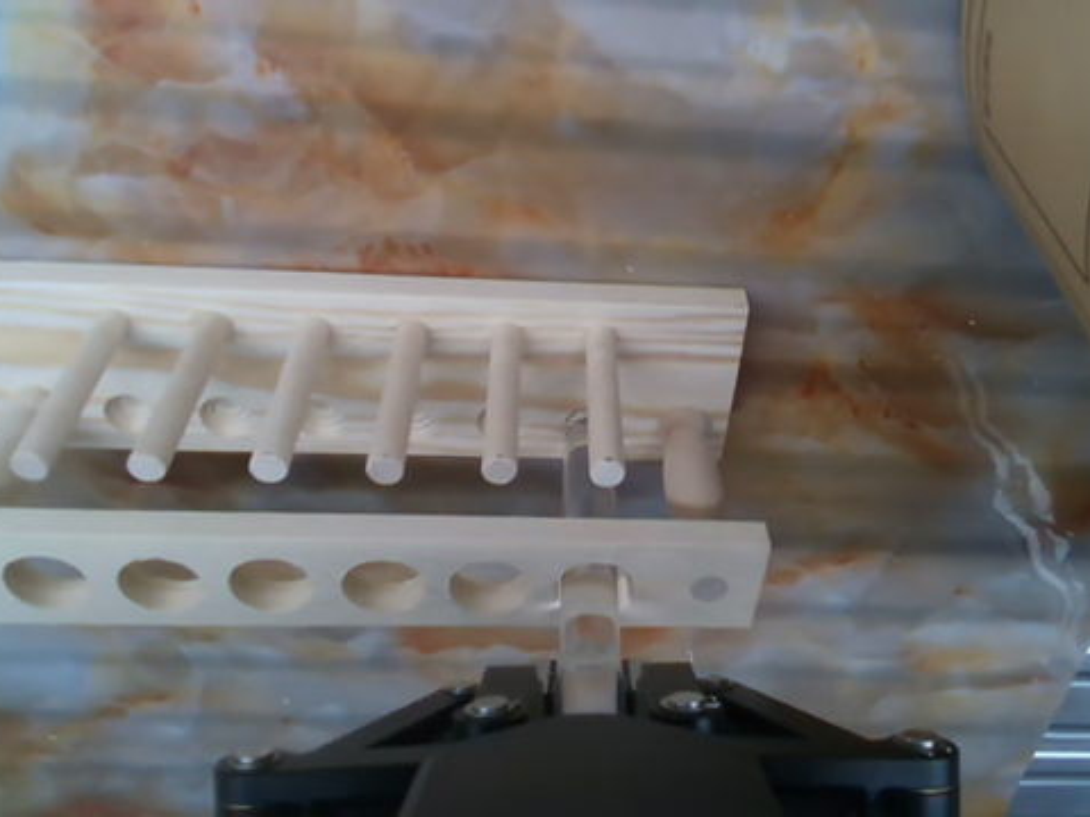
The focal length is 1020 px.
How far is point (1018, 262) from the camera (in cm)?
32.2
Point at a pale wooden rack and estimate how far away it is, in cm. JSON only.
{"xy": [151, 361], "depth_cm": 31.4}
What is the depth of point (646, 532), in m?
0.277
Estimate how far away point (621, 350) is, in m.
0.320
